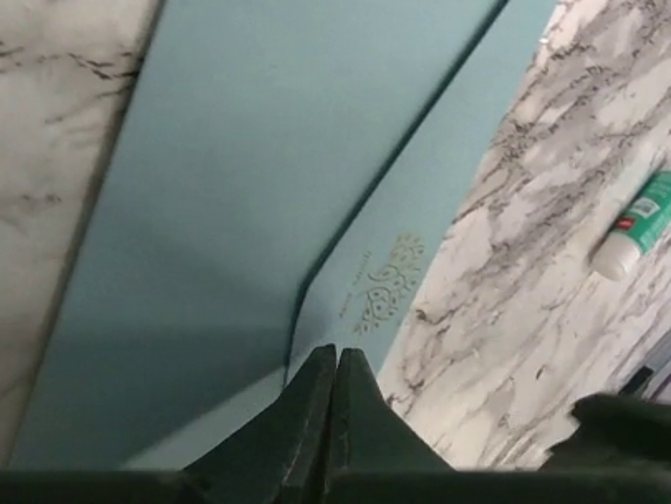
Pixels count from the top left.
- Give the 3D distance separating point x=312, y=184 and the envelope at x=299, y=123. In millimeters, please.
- 15 millimeters
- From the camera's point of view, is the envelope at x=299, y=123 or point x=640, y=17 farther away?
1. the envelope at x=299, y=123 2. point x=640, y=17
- 2
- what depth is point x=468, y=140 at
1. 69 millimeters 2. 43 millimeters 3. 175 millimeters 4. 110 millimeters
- 3
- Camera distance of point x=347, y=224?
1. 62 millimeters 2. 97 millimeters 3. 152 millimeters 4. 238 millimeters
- 3
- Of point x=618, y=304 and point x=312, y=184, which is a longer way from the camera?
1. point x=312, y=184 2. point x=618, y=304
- 2
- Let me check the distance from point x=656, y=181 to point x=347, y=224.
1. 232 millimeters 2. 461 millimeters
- 1
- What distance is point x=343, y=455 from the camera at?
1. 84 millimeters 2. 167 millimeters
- 1
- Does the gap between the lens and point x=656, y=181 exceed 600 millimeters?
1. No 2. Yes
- 1
